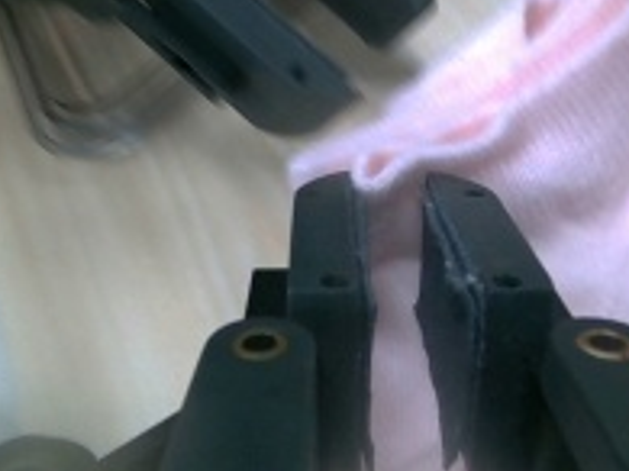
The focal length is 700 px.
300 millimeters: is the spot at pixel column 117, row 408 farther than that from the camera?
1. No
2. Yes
1. No

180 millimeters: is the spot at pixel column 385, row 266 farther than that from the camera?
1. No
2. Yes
1. No

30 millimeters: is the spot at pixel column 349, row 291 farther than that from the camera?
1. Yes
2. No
1. Yes

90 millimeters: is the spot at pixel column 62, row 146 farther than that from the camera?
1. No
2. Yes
2. Yes

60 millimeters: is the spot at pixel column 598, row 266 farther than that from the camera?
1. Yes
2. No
1. Yes

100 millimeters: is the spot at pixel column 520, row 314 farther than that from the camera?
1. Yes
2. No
2. No

